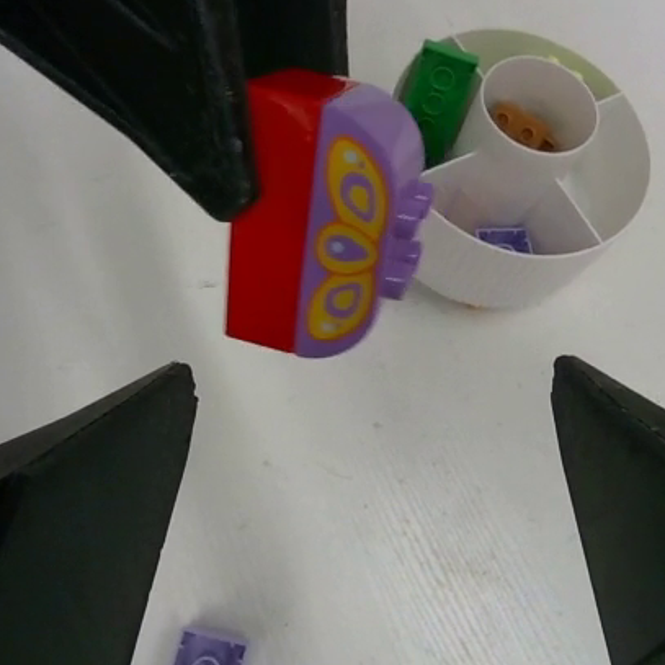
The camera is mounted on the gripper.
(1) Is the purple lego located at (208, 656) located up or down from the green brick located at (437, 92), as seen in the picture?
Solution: Down
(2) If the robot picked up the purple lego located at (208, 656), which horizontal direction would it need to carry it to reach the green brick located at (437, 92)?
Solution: Right
